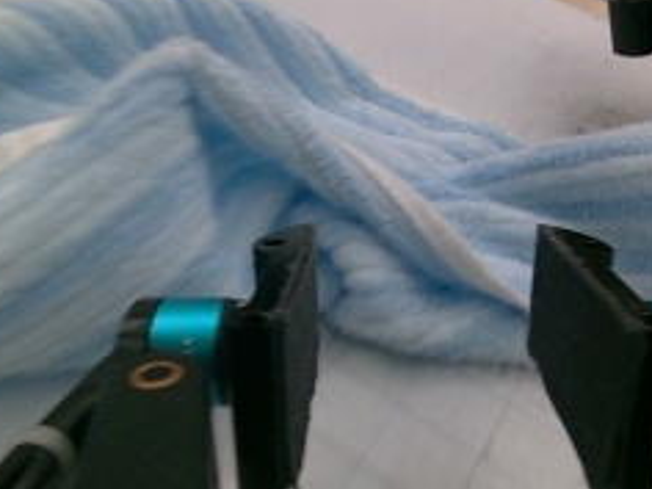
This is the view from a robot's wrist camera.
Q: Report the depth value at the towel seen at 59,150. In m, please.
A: The towel seen at 59,150 sits 0.12 m from the camera.
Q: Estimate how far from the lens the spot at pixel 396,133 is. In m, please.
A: The camera sees the spot at pixel 396,133 at a depth of 0.23 m.
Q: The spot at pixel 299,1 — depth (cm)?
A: The spot at pixel 299,1 is at a depth of 31 cm.
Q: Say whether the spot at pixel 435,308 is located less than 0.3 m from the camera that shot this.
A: Yes
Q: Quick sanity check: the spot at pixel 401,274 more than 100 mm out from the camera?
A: Yes
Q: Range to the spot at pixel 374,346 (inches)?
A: The distance between the lens and the spot at pixel 374,346 is 6 in.
